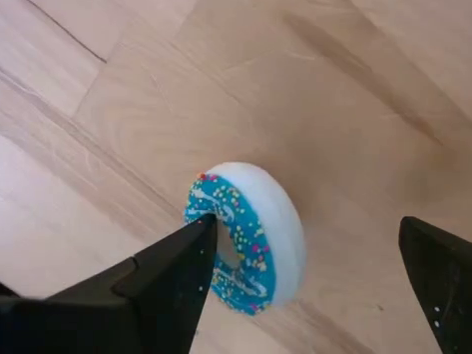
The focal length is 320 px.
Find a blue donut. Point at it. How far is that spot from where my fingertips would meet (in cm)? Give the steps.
Where the fingertips would meet: pixel (315, 228), depth ≈ 10.9 cm
Blue donut: pixel (245, 239), depth ≈ 10.3 cm
Ahead = object depth - fingertip depth = 10.3 - 10.9 = -0.6 cm
Right of the fingertips ≈ -2.3 cm
Down from the fingertips ≈ 0.3 cm
Straight-line distance = sqrt(ahead^2 + right^2 + down^2) = sqrt((-0.6)^2 + (-2.3)^2 + 0.3^2) = 2.4 cm
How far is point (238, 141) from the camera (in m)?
0.117
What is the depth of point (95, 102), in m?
0.117
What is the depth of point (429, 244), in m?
0.087
